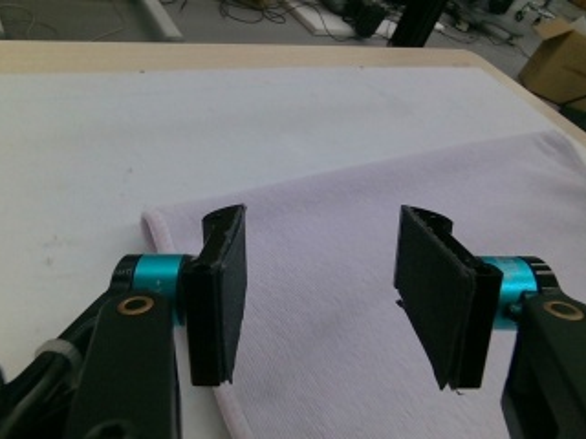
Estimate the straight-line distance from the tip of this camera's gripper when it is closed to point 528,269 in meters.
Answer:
0.052

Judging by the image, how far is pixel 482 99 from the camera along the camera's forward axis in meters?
0.407

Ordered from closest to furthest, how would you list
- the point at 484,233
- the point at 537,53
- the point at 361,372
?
the point at 361,372
the point at 484,233
the point at 537,53

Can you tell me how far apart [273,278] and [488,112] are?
0.314m

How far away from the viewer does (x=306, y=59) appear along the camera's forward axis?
14.90 inches

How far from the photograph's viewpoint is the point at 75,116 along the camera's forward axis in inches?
8.47

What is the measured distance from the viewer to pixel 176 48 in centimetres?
32.0

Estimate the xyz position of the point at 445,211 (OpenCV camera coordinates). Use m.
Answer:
(0.098, -0.005, 0.258)

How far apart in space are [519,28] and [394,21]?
1.589 meters

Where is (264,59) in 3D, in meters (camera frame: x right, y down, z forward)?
(-0.025, -0.140, 0.346)

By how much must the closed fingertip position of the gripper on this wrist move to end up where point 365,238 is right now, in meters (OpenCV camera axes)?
(0.032, 0.003, 0.106)

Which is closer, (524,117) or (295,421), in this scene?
(295,421)

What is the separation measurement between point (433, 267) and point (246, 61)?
0.290 m

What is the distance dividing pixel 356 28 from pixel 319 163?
2.174 metres

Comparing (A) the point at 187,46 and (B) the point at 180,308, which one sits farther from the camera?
(A) the point at 187,46

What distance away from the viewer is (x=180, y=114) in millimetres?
243

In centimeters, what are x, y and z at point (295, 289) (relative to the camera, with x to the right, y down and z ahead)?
(0.1, 3.2, 18.3)

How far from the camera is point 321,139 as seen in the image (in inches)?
10.65

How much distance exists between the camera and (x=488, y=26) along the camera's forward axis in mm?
3104

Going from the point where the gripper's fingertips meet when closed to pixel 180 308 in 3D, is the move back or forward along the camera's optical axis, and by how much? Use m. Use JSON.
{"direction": "back", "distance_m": 0.039}

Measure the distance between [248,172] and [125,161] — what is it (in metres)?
0.065

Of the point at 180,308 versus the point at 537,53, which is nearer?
the point at 180,308

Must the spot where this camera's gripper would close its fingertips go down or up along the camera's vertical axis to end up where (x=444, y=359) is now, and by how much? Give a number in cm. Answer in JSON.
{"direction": "down", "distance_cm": 2.0}

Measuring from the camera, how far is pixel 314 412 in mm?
148

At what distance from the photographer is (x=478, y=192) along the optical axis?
0.286 m

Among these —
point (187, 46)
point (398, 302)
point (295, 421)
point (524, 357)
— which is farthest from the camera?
point (187, 46)

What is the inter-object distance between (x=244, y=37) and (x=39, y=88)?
1.719 meters
